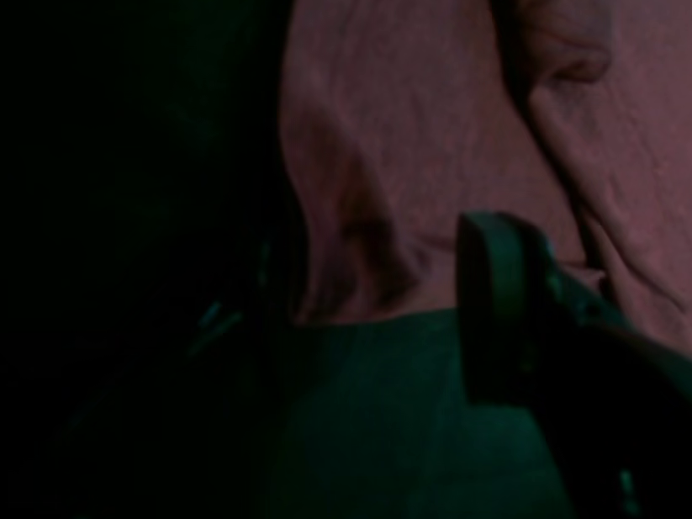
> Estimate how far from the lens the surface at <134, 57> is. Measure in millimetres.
89 millimetres
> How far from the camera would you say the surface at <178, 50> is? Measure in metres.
0.092 metres
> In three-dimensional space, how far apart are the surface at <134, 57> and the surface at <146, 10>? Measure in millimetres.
9 millimetres
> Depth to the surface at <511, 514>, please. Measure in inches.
7.9 inches
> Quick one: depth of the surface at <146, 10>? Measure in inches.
3.4 inches
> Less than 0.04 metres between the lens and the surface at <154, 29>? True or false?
False
